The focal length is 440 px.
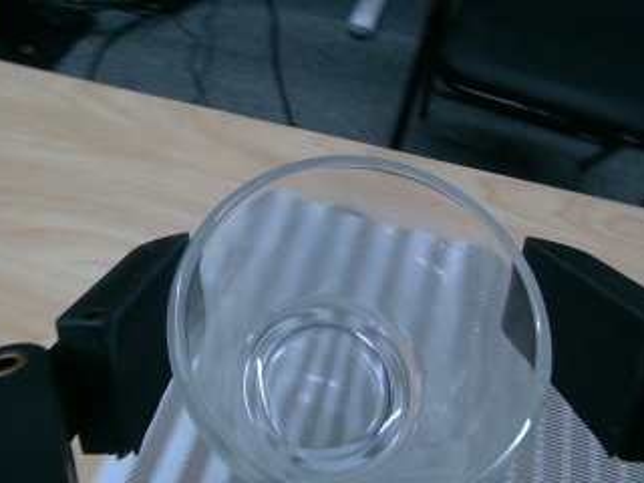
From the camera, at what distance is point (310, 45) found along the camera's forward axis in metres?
1.326

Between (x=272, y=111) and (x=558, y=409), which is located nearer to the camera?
(x=558, y=409)

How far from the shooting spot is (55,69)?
1.247 m

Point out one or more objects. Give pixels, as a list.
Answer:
- clear glass [359,331]

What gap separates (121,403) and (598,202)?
31.7cm

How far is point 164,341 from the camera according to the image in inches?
3.21

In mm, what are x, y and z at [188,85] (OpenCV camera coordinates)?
(-379, -442, 1224)

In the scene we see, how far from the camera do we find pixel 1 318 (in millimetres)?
239

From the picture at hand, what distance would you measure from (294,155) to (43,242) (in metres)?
0.170

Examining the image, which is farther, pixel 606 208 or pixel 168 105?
pixel 168 105

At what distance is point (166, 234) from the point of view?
270 millimetres

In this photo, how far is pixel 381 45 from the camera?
1.333m

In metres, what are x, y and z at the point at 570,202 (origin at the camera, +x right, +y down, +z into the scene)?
(0.164, -0.026, 0.293)

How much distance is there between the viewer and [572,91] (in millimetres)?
634

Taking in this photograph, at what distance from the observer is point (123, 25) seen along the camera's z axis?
4.432 feet

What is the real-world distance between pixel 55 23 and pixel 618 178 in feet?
5.537

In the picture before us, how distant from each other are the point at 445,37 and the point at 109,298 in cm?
73.2
